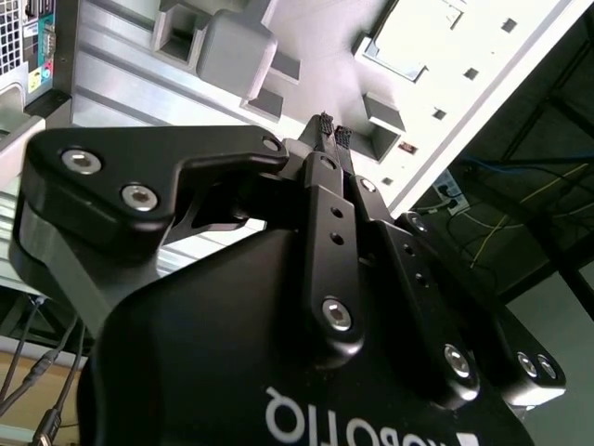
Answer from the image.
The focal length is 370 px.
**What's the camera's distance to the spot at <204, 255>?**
around 17.6in

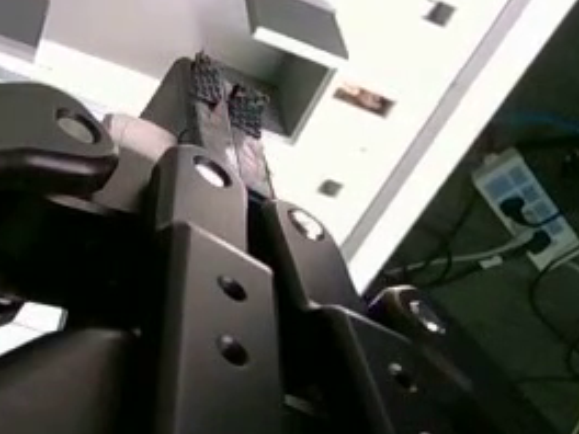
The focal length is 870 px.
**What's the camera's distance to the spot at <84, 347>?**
around 3.5in

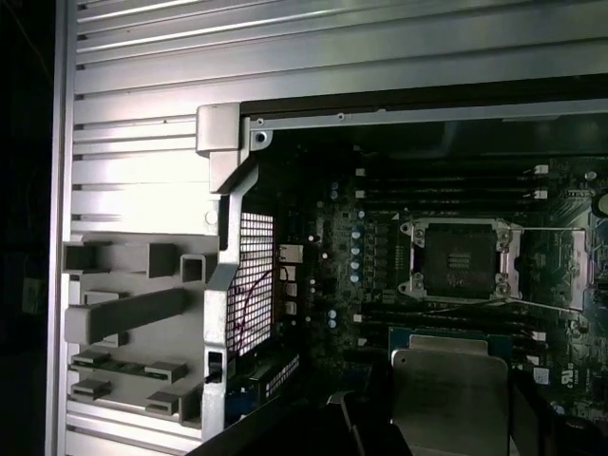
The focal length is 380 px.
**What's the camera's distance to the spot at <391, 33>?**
around 12.2in

